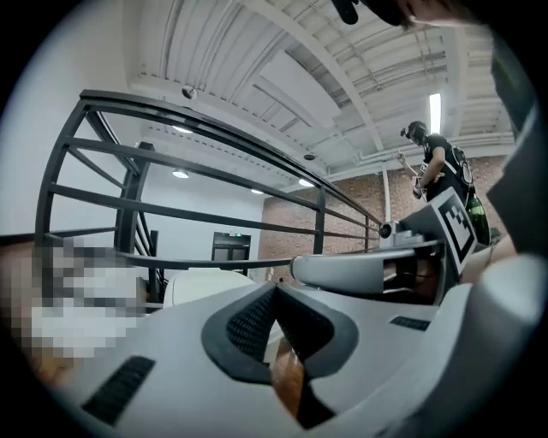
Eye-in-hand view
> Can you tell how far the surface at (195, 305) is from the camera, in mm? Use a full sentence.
Seen from the camera, the surface at (195, 305) lies at a depth of 60 millimetres.
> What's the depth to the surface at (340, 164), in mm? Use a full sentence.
Measured from the camera, the surface at (340, 164) is 3980 millimetres away.
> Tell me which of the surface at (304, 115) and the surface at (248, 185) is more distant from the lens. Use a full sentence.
Between the surface at (248, 185) and the surface at (304, 115), the one that lies farther from the camera is the surface at (304, 115).
